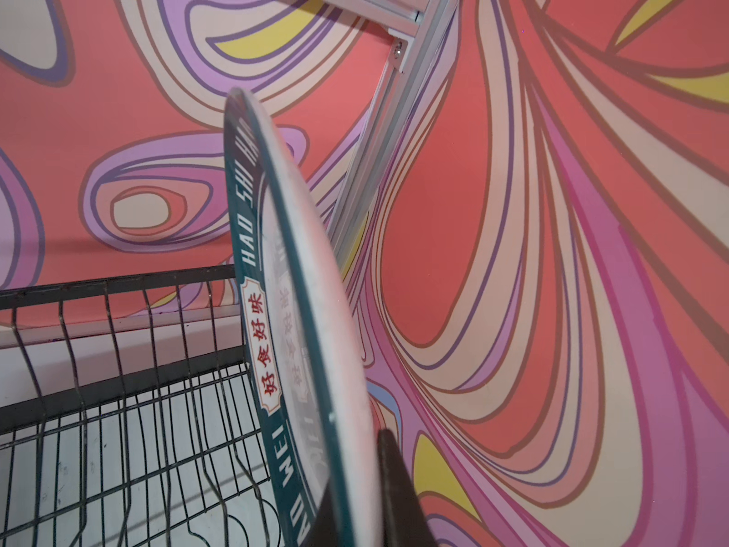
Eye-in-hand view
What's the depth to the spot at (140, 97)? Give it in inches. ~11.5 in.
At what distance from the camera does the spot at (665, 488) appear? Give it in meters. ~0.174 m.
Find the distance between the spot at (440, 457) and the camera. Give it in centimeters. ~33.8 cm.
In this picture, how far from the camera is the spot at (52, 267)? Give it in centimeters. ~38.0 cm.
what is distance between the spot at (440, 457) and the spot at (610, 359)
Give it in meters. ~0.213 m.
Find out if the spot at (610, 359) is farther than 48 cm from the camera No.
